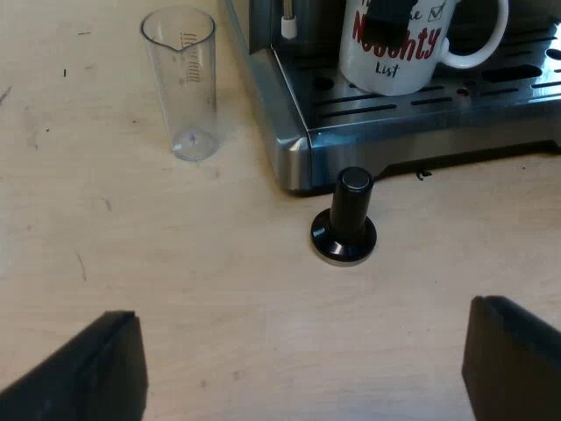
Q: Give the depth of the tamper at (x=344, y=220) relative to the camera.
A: It's about 14.5 inches away.
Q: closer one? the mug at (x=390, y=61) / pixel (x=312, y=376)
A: The nearer one is pixel (x=312, y=376).
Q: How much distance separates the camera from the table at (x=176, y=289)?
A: Depth: 14.6 inches.
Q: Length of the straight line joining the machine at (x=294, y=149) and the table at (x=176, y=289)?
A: Just about 5.2 inches.
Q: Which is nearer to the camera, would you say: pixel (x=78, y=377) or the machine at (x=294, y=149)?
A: It's pixel (x=78, y=377).
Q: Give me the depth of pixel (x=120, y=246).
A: The camera is 15.4 inches from pixel (x=120, y=246).
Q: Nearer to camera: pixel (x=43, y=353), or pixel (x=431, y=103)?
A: Pixel (x=43, y=353) is the nearer one.
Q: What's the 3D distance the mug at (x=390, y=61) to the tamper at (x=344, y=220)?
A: 5.1 inches
